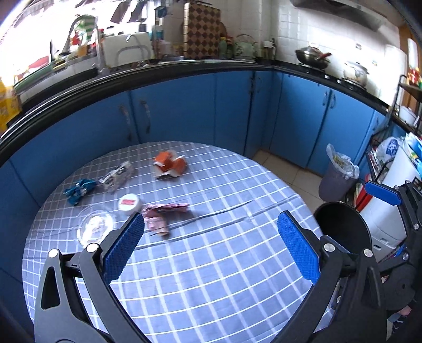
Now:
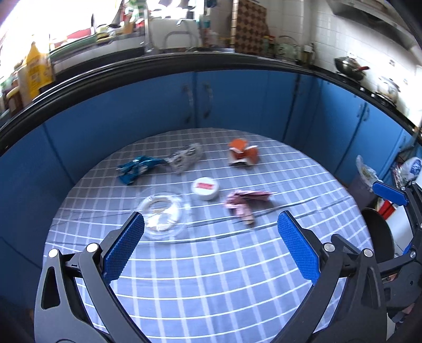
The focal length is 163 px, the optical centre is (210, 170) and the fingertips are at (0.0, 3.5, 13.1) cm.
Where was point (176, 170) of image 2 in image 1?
[109, 189]
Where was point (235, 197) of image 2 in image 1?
[148, 211]
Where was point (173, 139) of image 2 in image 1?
[113, 159]
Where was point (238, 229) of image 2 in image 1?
[153, 241]
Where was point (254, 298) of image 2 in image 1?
[166, 307]
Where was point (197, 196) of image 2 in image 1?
[122, 212]
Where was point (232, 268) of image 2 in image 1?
[146, 277]
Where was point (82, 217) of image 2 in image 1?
[44, 236]
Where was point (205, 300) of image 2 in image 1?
[125, 303]
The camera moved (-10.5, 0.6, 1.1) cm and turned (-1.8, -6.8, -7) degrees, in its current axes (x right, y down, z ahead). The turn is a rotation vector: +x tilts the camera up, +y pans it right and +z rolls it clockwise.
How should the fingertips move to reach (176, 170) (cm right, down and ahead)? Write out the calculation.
Same point in image 1: (109, 189)
Lens distortion: too large to triangulate
Depth: about 27.8 cm
Right of the camera = (x - centre x) * depth / focal length = (176 - 210) * 27.8 / 163 = -5.8 cm
Down from the camera = (y - centre y) * depth / focal length = (170 - 170) * 27.8 / 163 = 0.0 cm
From the fingertips = (right, down, depth) - fingertips = (-5.8, 0.0, 27.8) - (0.0, 3.5, 13.1) = (-5.8, -3.5, 14.7) cm
Would the fingertips close on that exact spot? no
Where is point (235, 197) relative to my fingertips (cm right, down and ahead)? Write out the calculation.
Same point in image 1: (148, 211)
Lens distortion: too large to triangulate
Depth: about 22.2 cm
Right of the camera: about 3.5 cm
Down from the camera: about 3.8 cm
From the fingertips = (right, down, depth) - fingertips = (3.5, 3.8, 22.2) - (0.0, 3.5, 13.1) = (3.5, 0.3, 9.1) cm
Would the fingertips close on that exact spot? no
